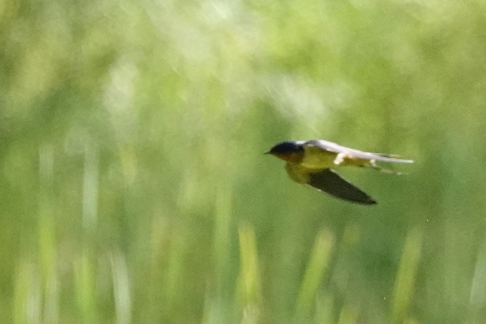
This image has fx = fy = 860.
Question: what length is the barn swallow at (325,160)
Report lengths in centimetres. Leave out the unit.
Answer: 15.5

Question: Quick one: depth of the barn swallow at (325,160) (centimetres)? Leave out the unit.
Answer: 97.4

